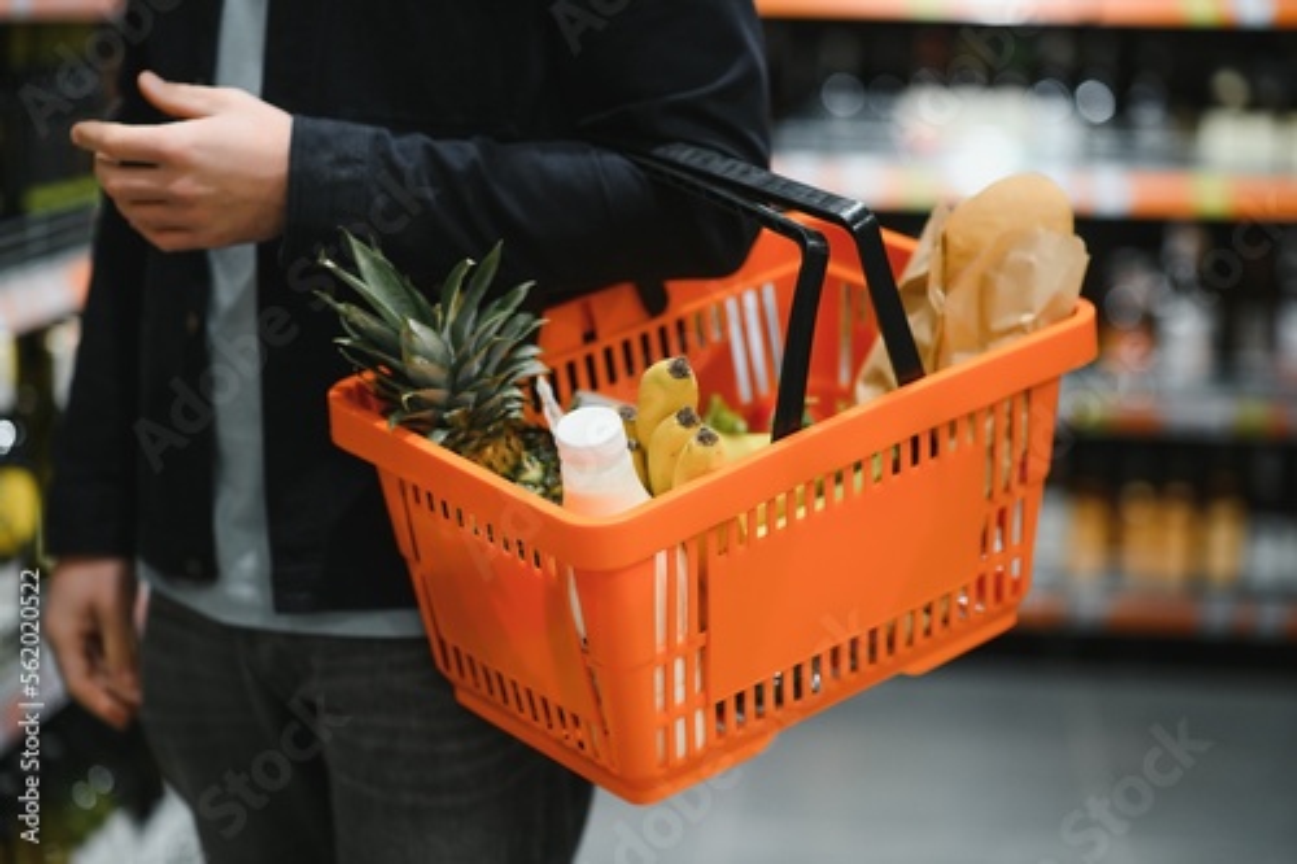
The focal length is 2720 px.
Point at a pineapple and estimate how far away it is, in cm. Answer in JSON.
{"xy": [450, 361], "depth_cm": 176.7}
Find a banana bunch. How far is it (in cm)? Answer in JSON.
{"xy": [680, 429], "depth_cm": 175.9}
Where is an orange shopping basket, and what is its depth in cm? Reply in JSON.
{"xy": [745, 533], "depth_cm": 172.0}
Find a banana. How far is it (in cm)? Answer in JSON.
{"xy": [665, 395], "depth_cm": 179.4}
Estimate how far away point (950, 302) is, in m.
1.909
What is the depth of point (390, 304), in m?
1.767
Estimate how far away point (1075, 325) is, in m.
1.857
